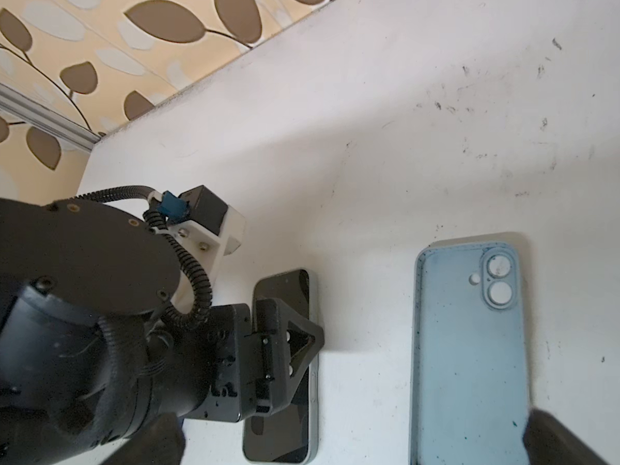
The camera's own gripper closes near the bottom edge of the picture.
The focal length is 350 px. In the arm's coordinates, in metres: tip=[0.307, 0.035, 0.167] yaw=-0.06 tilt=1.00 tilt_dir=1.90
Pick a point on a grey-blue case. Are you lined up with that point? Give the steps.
Grey-blue case: pixel (469, 462)
Going straight down, the gripper lands at: (476, 422)
Error right in the picture ≈ -0.007 m
Error up in the picture ≈ -0.020 m
Picture right, in the arm's axes = (cos(yaw), sin(yaw)) = (cos(-0.06), sin(-0.06)) = (0.998, -0.060)
Picture up, in the arm's axes = (-sin(yaw), cos(yaw)) = (0.060, 0.998)
Move = error right × picture right + error up × picture up = -0.007 × (0.998, -0.060) + (-0.020) × (0.060, 0.998) = (-0.008, -0.020) m
New position = tip + move = (0.307, 0.035) + (-0.008, -0.020) = (0.299, 0.015) m
Length of the move = √((-0.008)² + (-0.020)²) = 0.022 m
Lined up (within 0.02 m)? 0.022 ≥ 0.02, so no
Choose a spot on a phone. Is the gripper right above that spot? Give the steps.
Phone: pixel (279, 436)
Going straight down, the gripper lands at: (476, 422)
Error right in the picture ≈ -0.158 m
Error up in the picture ≈ -0.015 m
Picture right, in the arm's axes = (cos(yaw), sin(yaw)) = (cos(-0.06), sin(-0.06)) = (0.998, -0.060)
Picture up, in the arm's axes = (-sin(yaw), cos(yaw)) = (0.060, 0.998)
Move = error right × picture right + error up × picture up = -0.158 × (0.998, -0.060) + (-0.015) × (0.060, 0.998) = (-0.159, -0.005) m
New position = tip + move = (0.307, 0.035) + (-0.159, -0.005) = (0.148, 0.030) m
Length of the move = √((-0.159)² + (-0.005)²) = 0.159 m
Lined up (within 0.02 m)? 0.159 ≥ 0.02, so no
